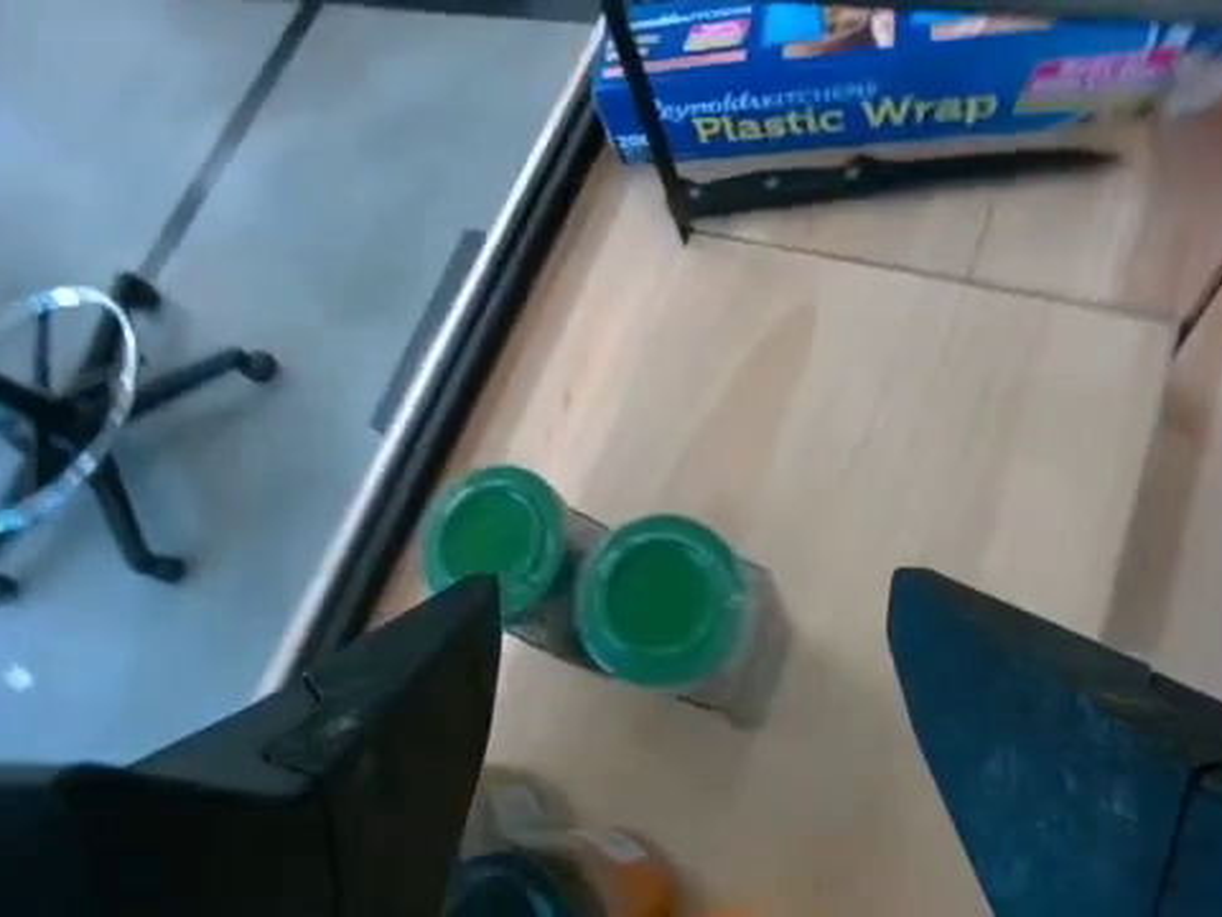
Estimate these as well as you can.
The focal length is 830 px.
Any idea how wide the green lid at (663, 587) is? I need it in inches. It measures about 1.7 inches.
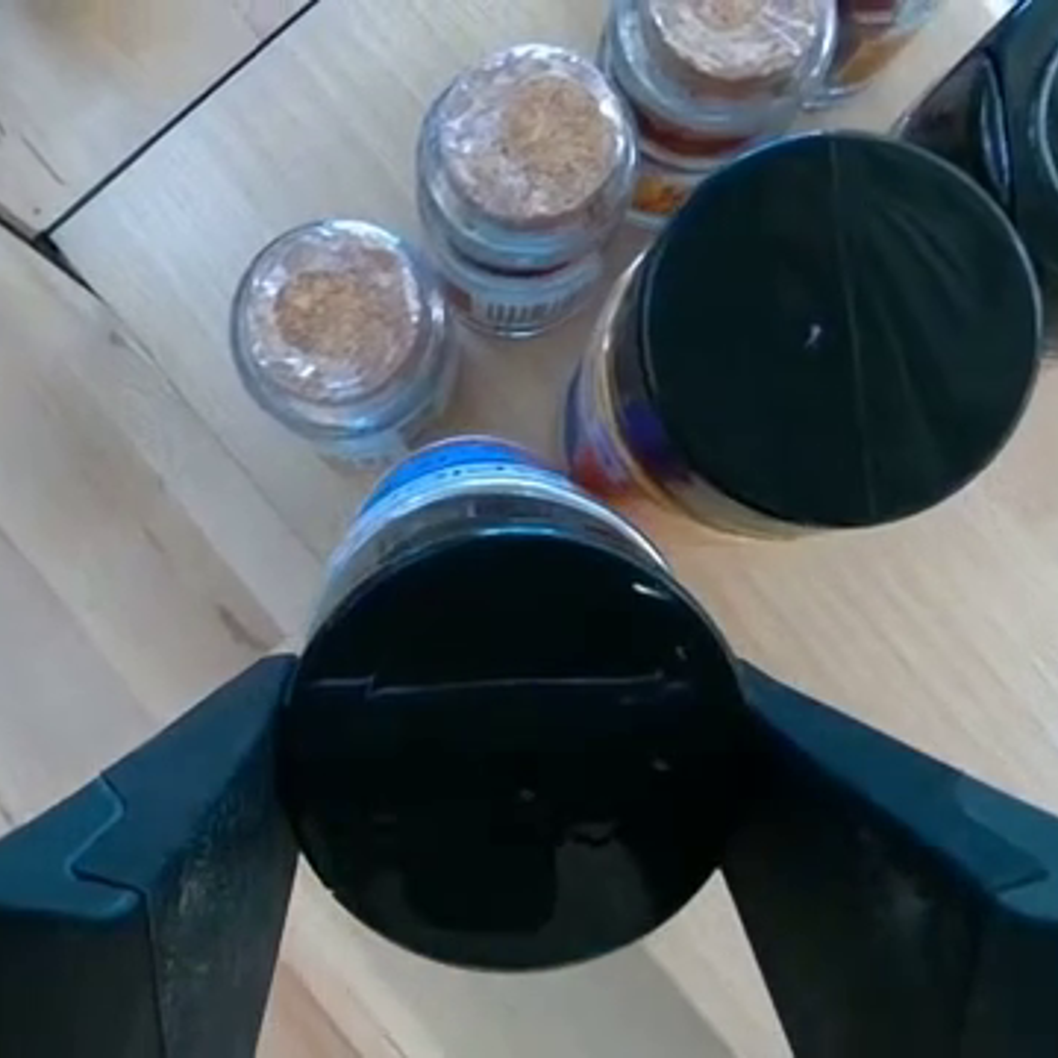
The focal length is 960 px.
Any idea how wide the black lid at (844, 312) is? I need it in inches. It measures about 1.7 inches.
